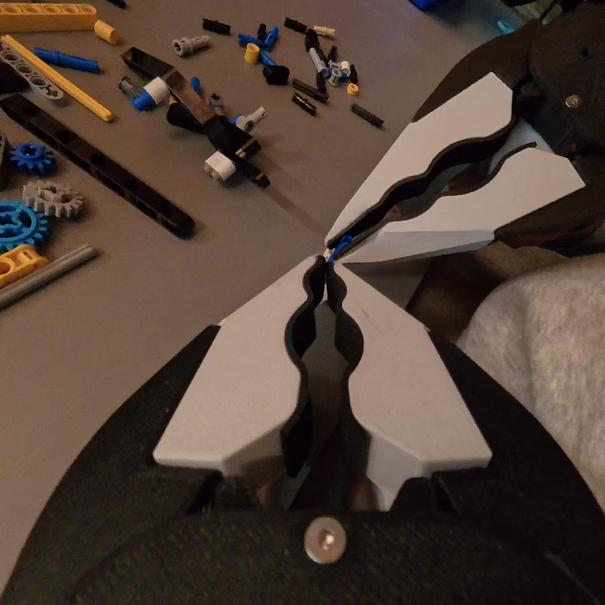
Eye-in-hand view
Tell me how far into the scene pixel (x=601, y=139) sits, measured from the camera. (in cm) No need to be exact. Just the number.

13

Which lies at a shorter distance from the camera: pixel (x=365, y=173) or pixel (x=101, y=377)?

pixel (x=101, y=377)

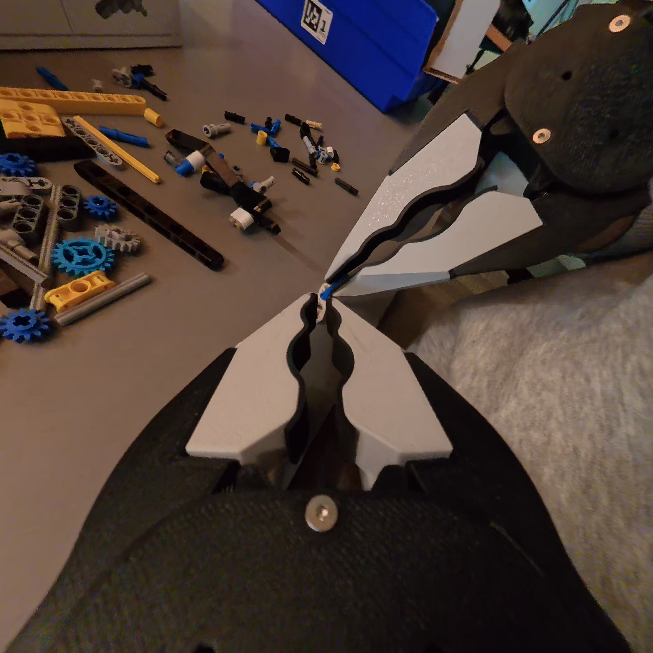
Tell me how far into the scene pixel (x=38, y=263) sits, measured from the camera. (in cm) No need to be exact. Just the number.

12

